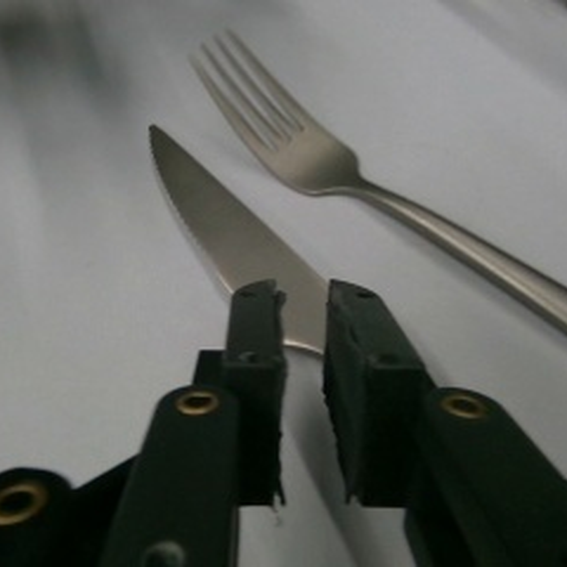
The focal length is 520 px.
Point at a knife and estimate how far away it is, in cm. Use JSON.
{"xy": [235, 237], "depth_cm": 15.1}
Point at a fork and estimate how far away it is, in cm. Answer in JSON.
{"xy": [305, 152], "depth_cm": 16.7}
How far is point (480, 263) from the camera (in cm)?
13.3
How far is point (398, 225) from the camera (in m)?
0.146
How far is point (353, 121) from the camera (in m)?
0.171
